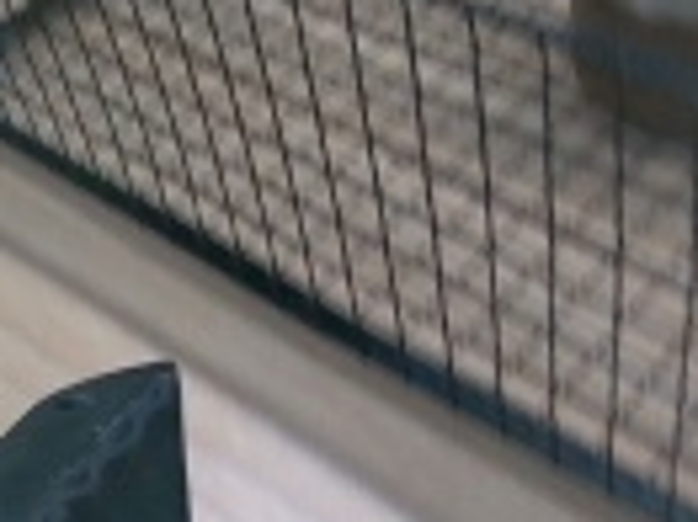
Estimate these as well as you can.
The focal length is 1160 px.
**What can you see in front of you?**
Thin dark bars, a dark strip, a beige ledge, a dark pointed piece, a blurry brownish object

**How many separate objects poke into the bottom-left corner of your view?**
There is one object in that corner.

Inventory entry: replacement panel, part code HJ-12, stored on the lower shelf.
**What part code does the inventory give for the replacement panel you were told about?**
The part code given is HJ-12.

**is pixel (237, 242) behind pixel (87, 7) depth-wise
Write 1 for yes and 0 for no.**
0

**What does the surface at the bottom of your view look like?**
Pale and smooth

